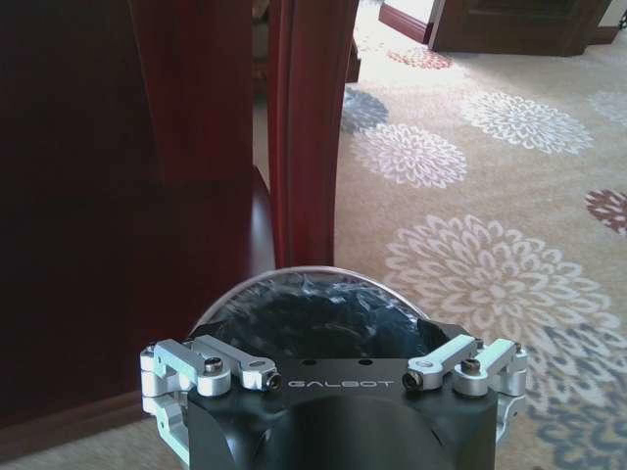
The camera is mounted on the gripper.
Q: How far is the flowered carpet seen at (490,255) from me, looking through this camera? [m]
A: approximately 0.776 meters
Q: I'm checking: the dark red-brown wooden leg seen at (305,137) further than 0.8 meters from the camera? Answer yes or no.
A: no
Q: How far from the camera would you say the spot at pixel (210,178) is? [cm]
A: approximately 77.1 centimeters
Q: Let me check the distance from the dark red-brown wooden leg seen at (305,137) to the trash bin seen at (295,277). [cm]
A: approximately 13.6 centimeters
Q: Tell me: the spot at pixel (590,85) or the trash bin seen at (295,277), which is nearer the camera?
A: the trash bin seen at (295,277)
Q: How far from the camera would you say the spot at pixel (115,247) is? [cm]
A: approximately 62.4 centimeters
